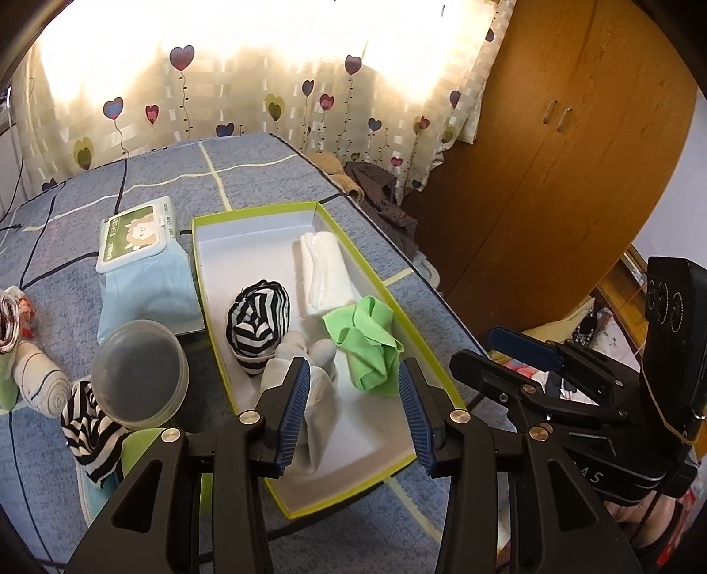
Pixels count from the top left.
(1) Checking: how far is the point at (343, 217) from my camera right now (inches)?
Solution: 13.8 in
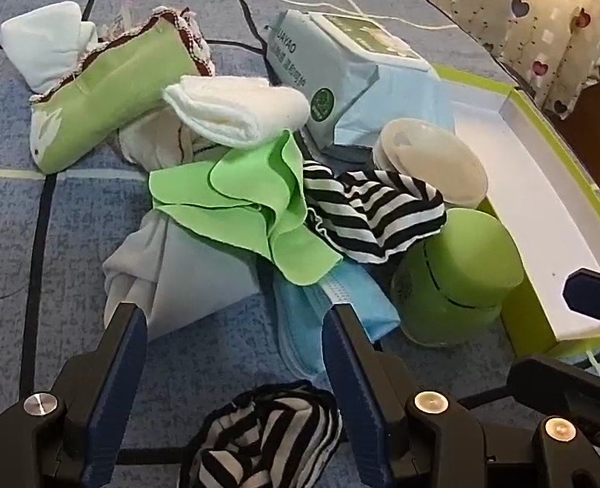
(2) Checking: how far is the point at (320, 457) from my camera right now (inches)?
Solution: 6.4 in
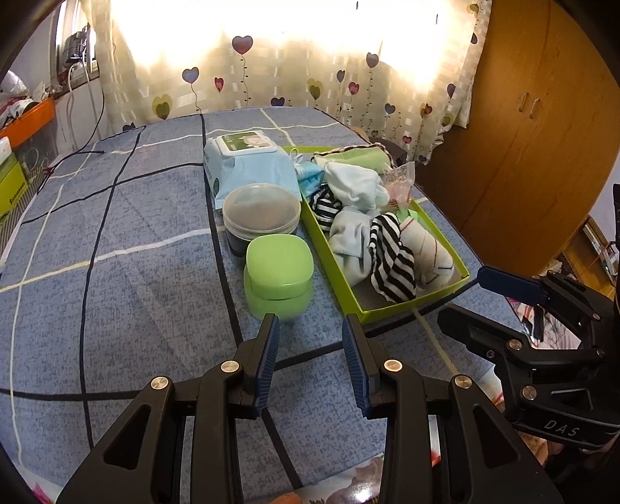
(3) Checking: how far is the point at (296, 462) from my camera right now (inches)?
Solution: 4.9 in
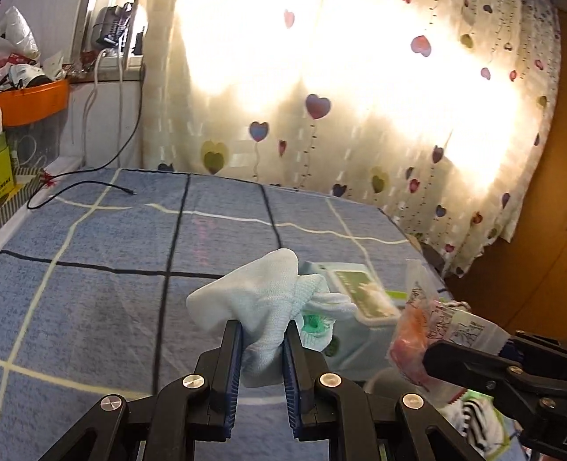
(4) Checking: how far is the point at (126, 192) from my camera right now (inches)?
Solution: 17.3 in
